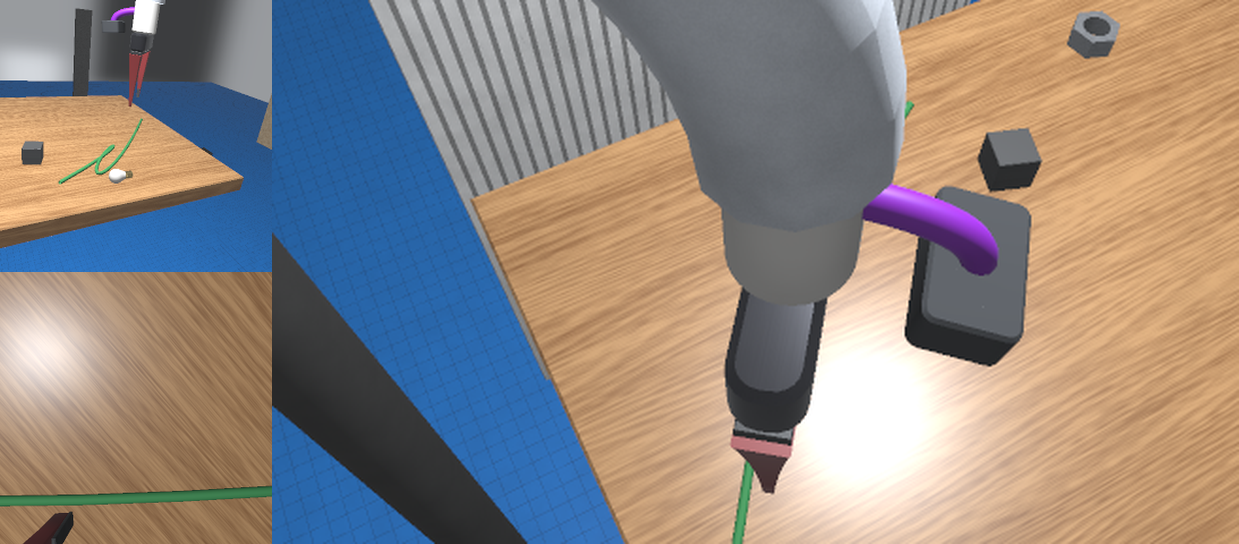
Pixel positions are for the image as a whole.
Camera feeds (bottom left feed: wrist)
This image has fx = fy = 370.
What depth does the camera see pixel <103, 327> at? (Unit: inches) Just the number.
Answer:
7.9
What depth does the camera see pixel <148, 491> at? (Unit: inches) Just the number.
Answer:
8.3
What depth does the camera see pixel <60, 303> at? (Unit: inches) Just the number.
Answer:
8.0
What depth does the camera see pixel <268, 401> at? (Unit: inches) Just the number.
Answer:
7.7
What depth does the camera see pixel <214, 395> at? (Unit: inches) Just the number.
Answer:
7.8
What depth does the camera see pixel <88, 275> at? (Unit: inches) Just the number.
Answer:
7.8
